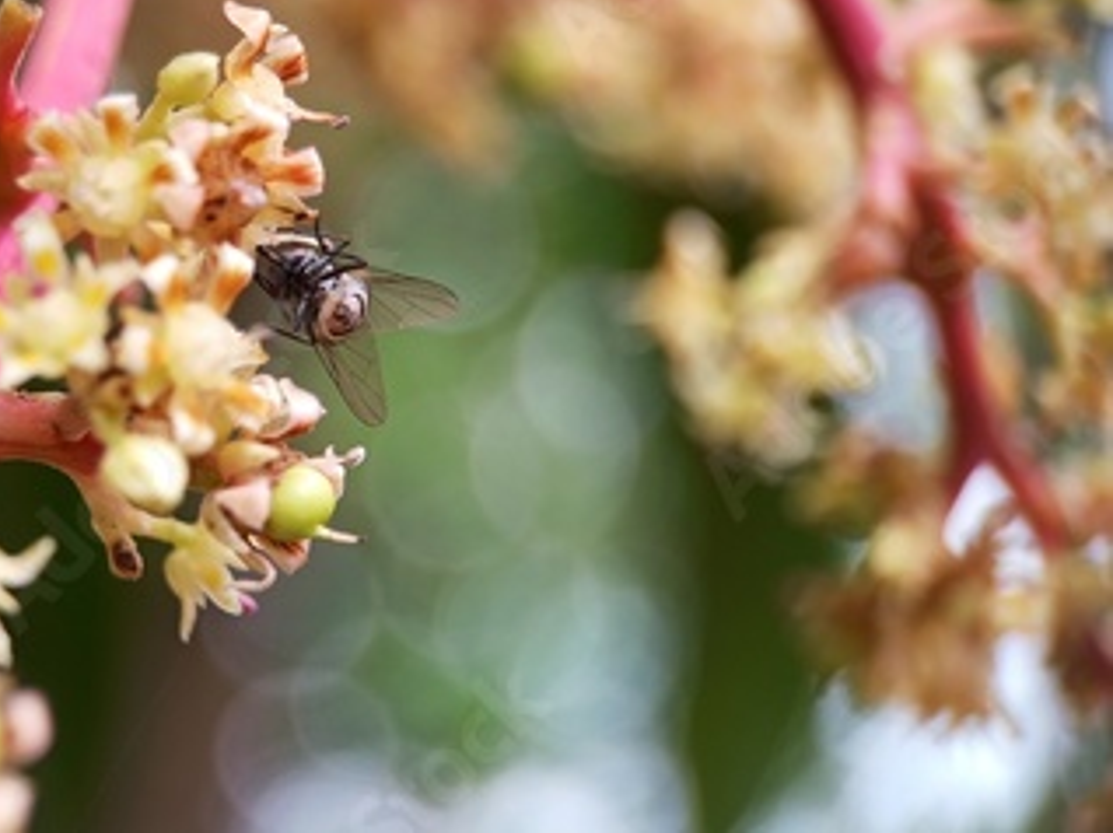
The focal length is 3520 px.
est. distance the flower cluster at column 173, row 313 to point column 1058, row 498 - 7.0 centimeters.
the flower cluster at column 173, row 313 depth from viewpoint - 11.8 centimeters.
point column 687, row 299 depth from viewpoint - 19.6 centimeters.
